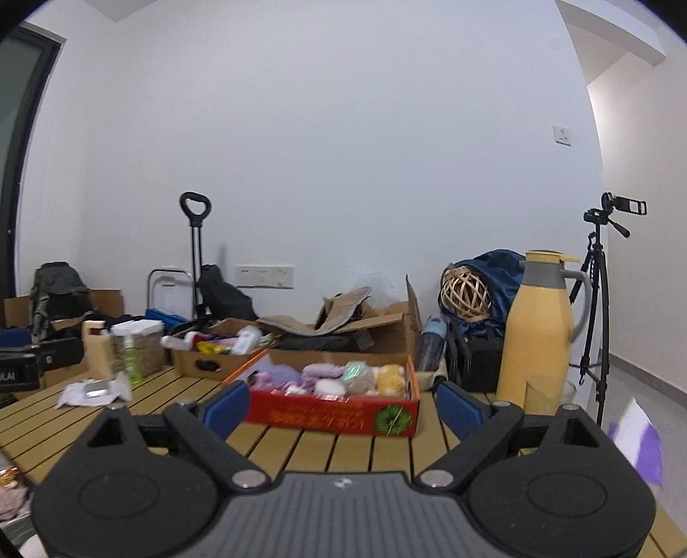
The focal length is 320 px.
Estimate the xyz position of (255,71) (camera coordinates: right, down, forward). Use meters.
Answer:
(-0.418, -1.116, 1.142)

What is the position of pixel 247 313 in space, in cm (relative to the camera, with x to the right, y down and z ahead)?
(-34.3, 1.1, 108.8)

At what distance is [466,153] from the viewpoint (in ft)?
3.590

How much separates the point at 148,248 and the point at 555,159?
75.39 inches

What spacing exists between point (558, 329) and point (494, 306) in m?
0.530

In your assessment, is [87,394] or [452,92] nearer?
[87,394]

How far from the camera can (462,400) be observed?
0.109 metres

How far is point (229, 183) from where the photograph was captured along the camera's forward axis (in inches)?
48.93

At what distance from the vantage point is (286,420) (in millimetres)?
498

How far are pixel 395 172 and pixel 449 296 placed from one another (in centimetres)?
52.3

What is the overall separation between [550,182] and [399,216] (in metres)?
0.682

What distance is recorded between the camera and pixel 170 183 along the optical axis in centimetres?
127.4

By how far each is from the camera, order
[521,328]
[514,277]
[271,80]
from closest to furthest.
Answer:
[521,328]
[514,277]
[271,80]

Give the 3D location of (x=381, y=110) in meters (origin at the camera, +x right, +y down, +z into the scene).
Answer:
(0.147, -0.811, 1.114)

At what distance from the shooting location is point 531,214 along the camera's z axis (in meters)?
1.089

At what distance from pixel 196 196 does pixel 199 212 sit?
0.554ft

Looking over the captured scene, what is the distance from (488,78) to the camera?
1.016 m

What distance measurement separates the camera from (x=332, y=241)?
1221 mm

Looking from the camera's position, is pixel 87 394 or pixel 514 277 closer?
pixel 87 394

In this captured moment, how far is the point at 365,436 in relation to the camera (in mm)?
487

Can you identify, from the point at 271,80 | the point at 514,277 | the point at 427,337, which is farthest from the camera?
the point at 271,80

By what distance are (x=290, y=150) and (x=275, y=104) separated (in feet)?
0.824

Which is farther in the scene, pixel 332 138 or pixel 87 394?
pixel 332 138
